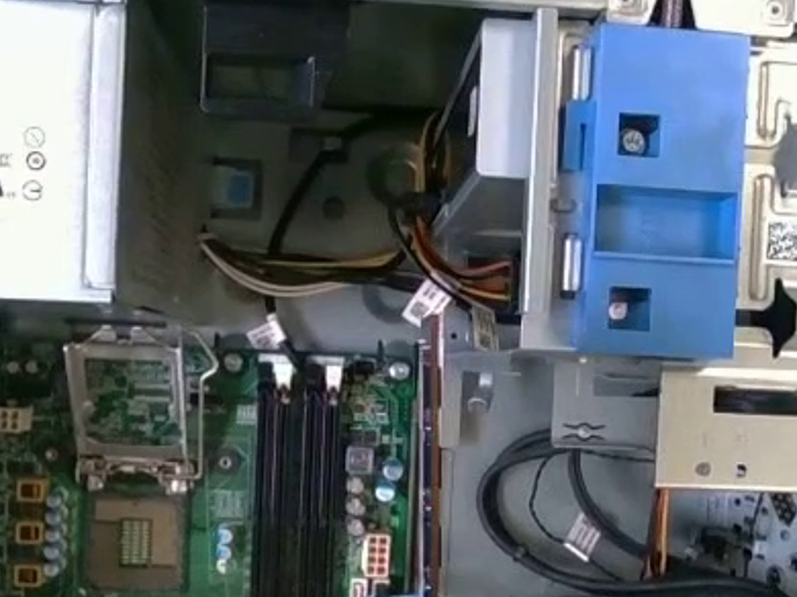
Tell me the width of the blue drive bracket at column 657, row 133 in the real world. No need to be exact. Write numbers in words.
four centimetres

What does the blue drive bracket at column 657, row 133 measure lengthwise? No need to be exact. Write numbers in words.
eight centimetres

